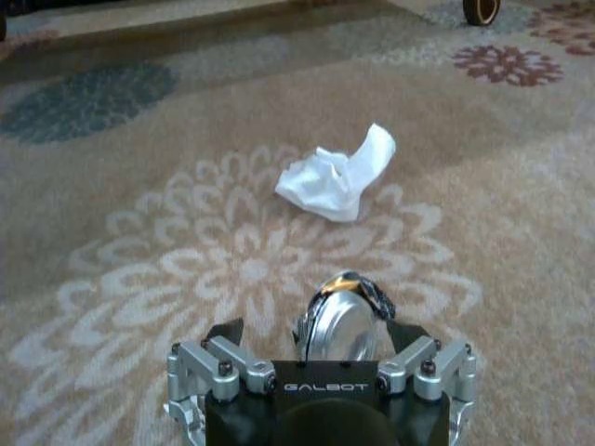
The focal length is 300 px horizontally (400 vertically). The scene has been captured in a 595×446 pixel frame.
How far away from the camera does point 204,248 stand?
35.2 centimetres

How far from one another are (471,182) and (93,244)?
48.7cm

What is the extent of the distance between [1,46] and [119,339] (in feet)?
4.054

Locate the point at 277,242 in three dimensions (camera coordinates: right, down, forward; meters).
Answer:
(-0.027, 0.012, 0.351)

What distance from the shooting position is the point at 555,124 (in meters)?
0.481

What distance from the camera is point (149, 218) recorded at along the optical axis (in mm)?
393

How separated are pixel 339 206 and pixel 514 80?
488 mm

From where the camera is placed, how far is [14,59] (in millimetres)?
920

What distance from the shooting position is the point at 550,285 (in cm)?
29.1

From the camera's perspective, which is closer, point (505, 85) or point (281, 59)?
point (505, 85)

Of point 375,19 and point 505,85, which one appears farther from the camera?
point 375,19

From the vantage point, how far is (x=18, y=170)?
495mm

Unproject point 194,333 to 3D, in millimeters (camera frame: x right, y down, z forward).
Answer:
(-100, 74, 282)

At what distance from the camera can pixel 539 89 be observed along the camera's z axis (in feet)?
1.842

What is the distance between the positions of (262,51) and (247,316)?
26.46 inches

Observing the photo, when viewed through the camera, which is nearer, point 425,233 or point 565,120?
point 425,233

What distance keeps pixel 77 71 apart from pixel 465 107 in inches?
37.66

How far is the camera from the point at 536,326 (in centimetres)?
26.5

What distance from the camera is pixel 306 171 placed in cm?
38.2

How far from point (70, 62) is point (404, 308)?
105.1 cm

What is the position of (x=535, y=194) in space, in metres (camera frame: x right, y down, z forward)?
(0.294, -0.031, 0.376)

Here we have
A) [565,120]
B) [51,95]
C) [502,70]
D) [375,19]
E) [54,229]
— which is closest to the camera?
[54,229]

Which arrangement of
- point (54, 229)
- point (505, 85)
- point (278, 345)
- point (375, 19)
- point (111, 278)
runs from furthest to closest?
point (375, 19)
point (505, 85)
point (54, 229)
point (111, 278)
point (278, 345)
